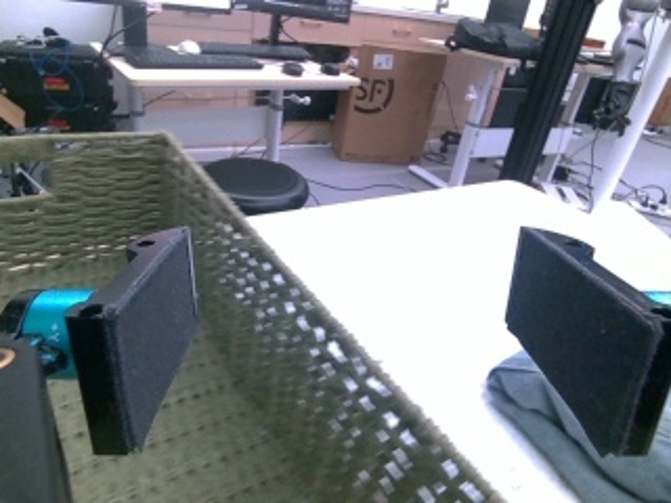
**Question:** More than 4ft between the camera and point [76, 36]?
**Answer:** yes

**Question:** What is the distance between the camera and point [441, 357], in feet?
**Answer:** 1.2ft

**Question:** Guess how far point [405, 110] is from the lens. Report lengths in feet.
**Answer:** 8.9ft

